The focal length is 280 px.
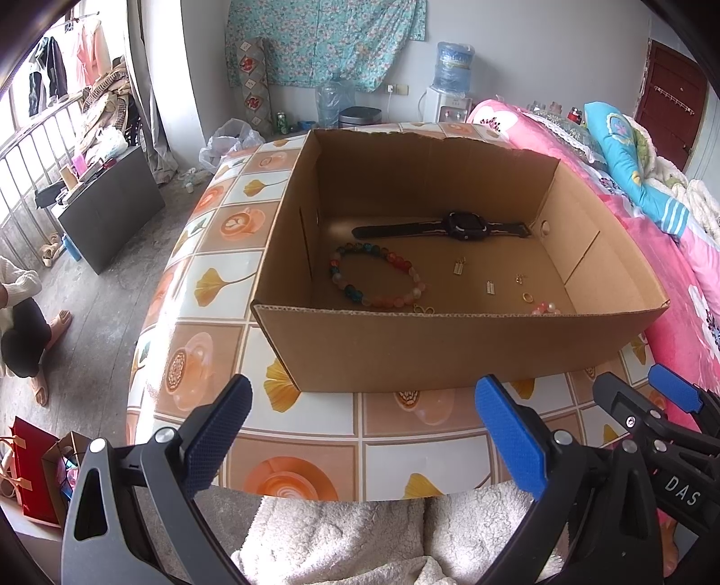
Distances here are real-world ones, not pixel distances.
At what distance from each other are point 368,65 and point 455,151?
1.88m

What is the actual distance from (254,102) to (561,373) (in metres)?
2.04

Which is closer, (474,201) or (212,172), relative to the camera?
(474,201)

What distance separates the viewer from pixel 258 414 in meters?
0.19

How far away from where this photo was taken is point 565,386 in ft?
0.65

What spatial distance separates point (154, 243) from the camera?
1012 millimetres

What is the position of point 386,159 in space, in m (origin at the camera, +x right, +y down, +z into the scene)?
(0.028, -0.153, 0.265)

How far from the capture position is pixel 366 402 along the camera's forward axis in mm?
198

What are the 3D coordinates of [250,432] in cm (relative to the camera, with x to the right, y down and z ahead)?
(-8.3, 9.7, 18.0)

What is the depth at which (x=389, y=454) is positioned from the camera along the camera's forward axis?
17.4 centimetres

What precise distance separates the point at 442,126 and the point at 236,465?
72.4cm

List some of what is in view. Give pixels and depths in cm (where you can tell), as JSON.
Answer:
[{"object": "bead bracelet", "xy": [378, 281]}, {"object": "black watch", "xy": [464, 225], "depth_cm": 30.0}, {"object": "cardboard box", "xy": [450, 349], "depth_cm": 13.9}]

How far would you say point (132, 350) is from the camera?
707mm

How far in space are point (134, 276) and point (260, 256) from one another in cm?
106.9

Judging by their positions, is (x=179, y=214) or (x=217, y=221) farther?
(x=179, y=214)

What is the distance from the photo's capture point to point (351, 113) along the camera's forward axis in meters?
1.43

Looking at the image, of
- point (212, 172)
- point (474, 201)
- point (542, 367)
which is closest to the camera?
point (542, 367)

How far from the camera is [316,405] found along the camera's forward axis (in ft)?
0.64
